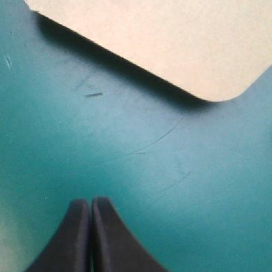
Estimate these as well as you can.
What side-to-side motion aligns the claw with the box near 165,31? right 1.7 inches
Seen from my wrist camera, is the box near 165,31 above or below my line, and how far? up 2.2 inches
Is the box near 165,31 beyond where the jaws end up after a 9 inches advance along their pointing direction? (yes/no) no
